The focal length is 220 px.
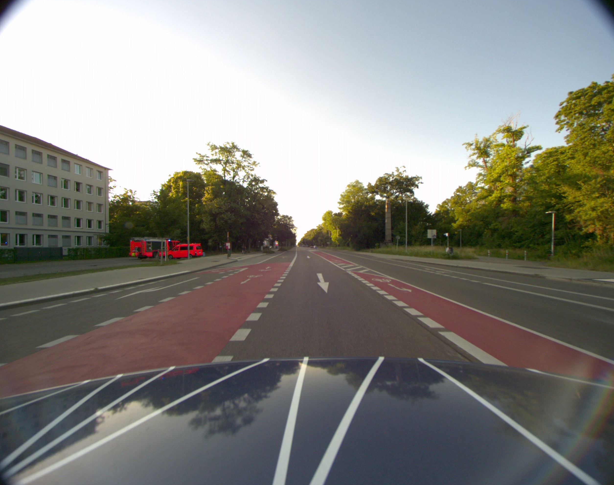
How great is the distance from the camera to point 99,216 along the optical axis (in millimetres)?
43134

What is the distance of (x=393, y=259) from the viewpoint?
26465mm

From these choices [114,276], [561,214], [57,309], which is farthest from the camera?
[561,214]

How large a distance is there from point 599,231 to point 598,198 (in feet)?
10.6

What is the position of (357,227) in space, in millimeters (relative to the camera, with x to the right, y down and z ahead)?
(11567, -3311, 50947)

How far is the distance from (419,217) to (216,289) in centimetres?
5008

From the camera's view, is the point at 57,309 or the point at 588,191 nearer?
the point at 57,309

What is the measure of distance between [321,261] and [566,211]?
84.5 feet

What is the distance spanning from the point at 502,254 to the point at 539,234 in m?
4.32

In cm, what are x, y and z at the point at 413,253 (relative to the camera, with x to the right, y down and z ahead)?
(1437, 157, 3014)

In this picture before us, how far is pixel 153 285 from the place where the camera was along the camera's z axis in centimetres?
1072

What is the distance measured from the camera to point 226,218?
1508 inches

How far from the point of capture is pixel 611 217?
56.3 ft

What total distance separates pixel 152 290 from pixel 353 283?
28.2ft

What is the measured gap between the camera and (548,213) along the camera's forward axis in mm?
22173

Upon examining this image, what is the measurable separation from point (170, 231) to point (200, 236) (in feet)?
104

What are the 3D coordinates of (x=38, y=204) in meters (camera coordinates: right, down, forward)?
(-41.58, -5.88, 34.40)

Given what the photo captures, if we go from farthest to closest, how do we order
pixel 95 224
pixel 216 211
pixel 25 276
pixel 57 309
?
pixel 95 224 > pixel 216 211 > pixel 25 276 > pixel 57 309

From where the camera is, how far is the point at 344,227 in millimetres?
55025

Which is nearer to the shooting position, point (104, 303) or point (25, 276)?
point (104, 303)

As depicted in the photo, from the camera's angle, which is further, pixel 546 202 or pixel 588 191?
pixel 546 202

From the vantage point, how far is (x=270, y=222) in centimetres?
4523

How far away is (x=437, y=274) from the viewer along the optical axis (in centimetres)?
1294
